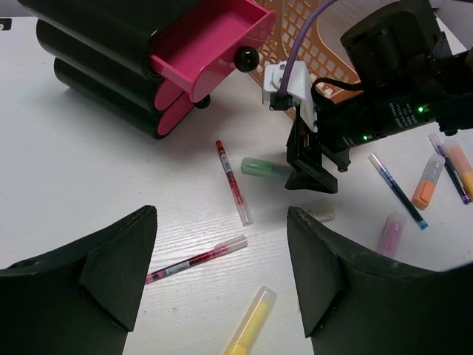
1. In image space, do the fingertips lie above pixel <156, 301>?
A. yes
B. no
A.
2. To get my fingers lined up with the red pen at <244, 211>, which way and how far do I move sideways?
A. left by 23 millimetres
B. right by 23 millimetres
B.
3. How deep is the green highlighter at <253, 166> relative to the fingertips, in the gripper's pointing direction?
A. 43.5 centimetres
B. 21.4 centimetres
B.
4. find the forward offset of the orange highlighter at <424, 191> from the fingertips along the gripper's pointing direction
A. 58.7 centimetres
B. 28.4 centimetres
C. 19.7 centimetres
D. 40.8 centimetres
C.
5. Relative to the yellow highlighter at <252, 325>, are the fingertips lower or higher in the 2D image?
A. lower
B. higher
B.
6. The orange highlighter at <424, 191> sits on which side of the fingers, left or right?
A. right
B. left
A.
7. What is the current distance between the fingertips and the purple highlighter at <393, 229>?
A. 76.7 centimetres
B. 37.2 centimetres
B.
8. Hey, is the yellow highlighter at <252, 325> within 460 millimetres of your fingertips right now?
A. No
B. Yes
B.
